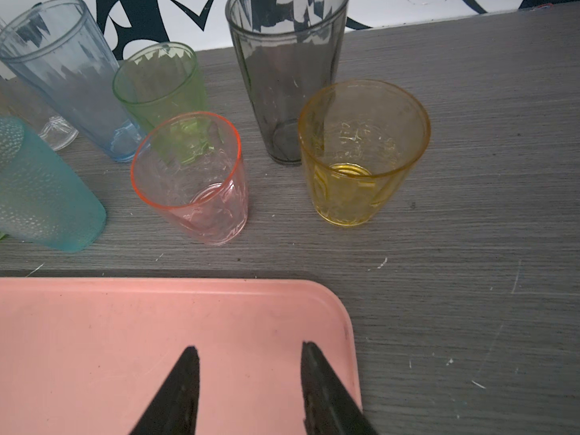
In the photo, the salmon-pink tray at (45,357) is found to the left of the gripper.
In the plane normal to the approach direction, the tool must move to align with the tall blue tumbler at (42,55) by 0.163 m to the left and 0.088 m up.
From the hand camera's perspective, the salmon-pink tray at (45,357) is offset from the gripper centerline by 0.131 m down.
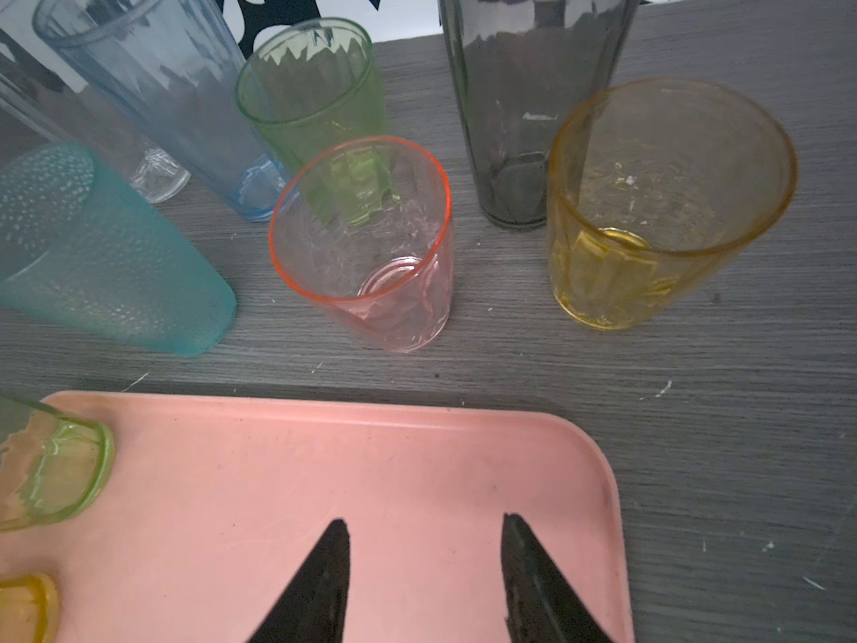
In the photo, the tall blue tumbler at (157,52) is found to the left of the gripper.
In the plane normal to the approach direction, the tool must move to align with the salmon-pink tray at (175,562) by 0.140 m to the left and 0.116 m down.
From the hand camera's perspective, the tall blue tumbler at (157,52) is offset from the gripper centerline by 0.121 m up.
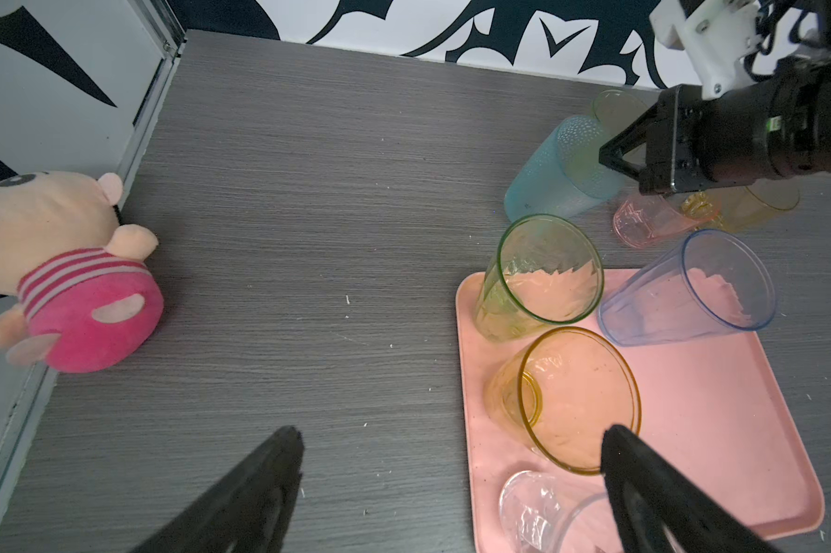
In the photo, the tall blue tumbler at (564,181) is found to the right of the gripper.
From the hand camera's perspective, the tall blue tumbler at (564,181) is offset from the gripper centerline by 0.021 m up.
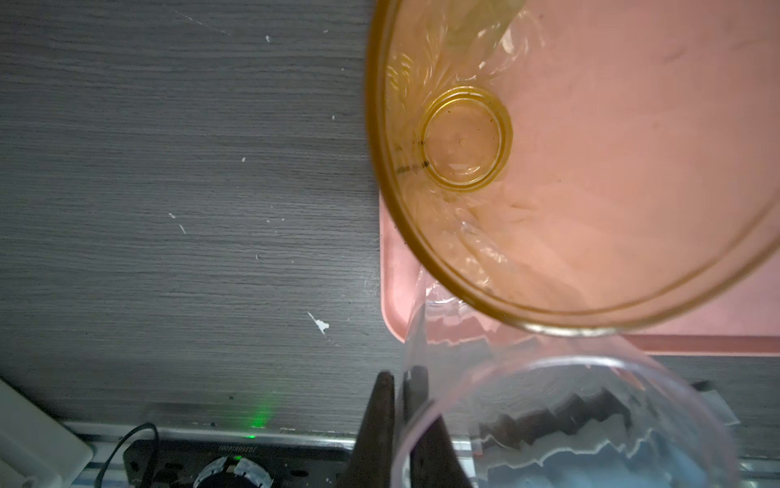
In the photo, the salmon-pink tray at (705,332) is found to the right of the gripper.
